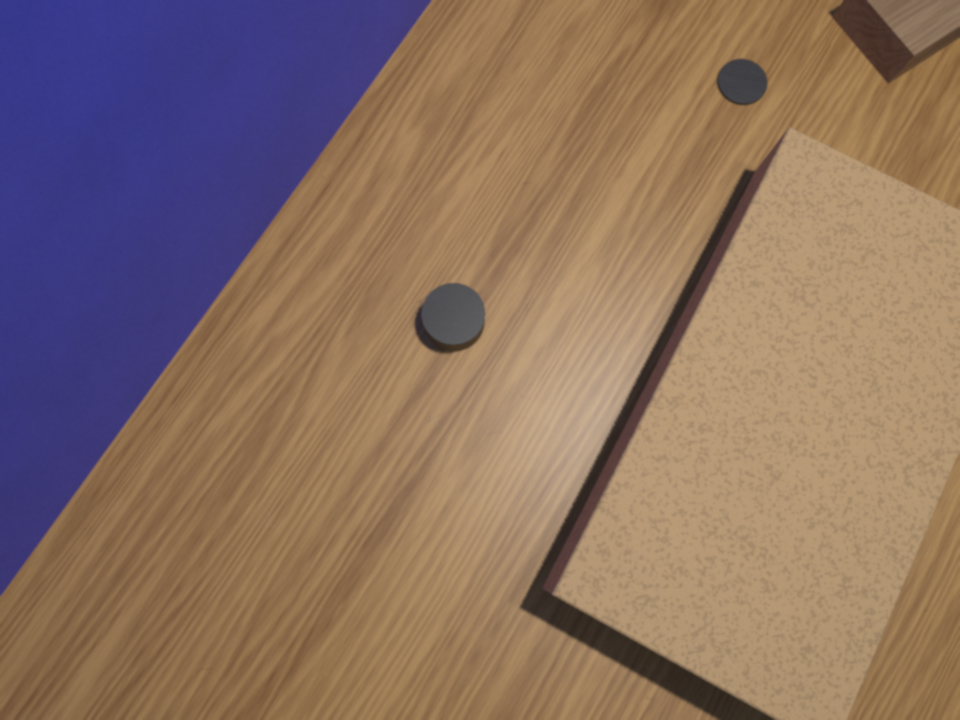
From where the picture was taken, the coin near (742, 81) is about 427 millimeters away.
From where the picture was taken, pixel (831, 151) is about 371 millimeters away.
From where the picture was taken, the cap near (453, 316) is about 386 millimeters away.
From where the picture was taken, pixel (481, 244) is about 409 millimeters away.
